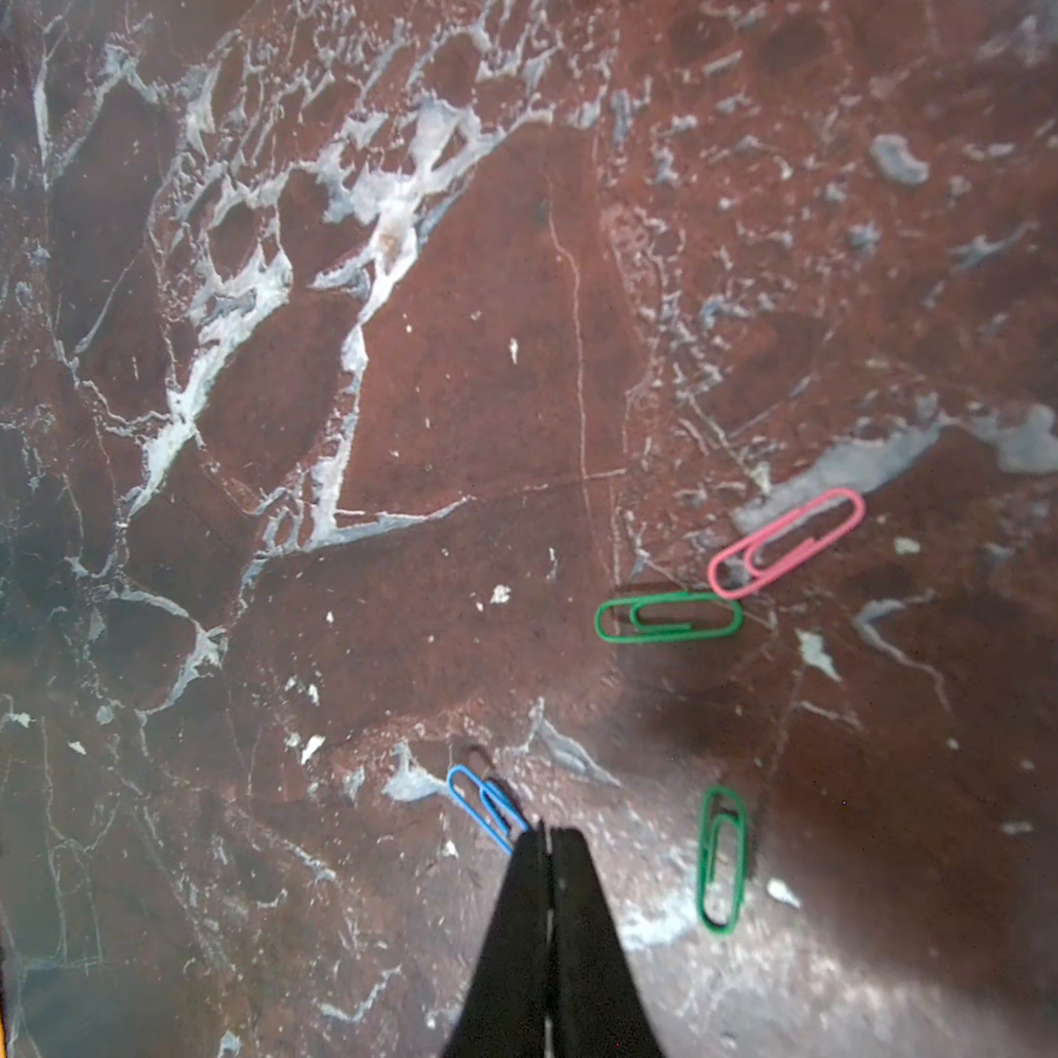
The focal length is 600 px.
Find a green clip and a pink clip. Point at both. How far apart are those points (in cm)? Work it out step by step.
Green clip: at (733, 813), depth ≈ 10.9 cm
Pink clip: at (750, 545), depth ≈ 10.7 cm
Gap in the image plane ≈ 4.6 cm
Depth gap = 10.9 − 10.7 = 0.2 cm
Straight-line distance = √(gap in the image plane² + depth gap²) = √(4.6² + 0.2²) = 4.6 cm
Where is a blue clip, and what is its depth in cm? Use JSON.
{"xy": [498, 806], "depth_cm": 13.6}
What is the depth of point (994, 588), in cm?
9.0
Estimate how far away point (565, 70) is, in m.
0.126
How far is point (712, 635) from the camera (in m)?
0.110
